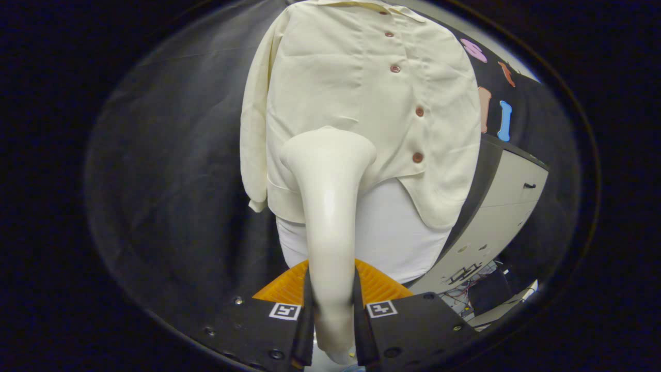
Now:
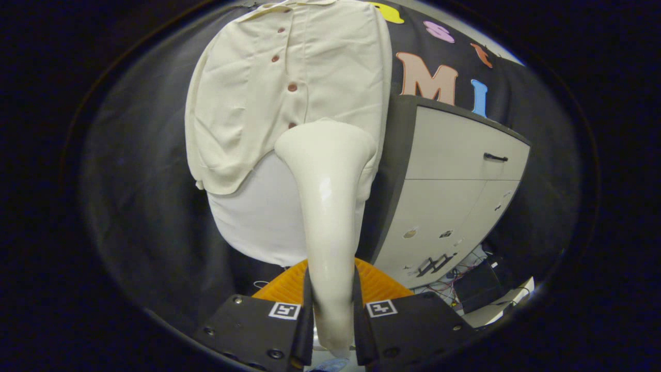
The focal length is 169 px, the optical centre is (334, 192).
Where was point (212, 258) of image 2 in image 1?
[246, 277]
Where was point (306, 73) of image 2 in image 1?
[428, 97]
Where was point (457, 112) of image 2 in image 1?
[517, 155]
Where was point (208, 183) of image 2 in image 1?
[284, 208]
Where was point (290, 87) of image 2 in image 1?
[418, 110]
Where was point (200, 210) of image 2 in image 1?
[238, 227]
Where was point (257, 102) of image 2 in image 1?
[378, 117]
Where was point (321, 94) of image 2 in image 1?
[442, 126]
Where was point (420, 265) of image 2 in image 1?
[453, 274]
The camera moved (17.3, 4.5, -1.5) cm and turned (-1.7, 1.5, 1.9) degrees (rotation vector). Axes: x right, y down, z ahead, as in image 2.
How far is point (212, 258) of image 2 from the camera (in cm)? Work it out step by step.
Match in image 1: (246, 277)
Lens distortion: too large to triangulate
Depth ≈ 48.5 cm
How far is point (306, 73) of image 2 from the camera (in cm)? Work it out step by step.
Match in image 1: (428, 97)
Lens distortion: too large to triangulate
Depth ≈ 19.6 cm
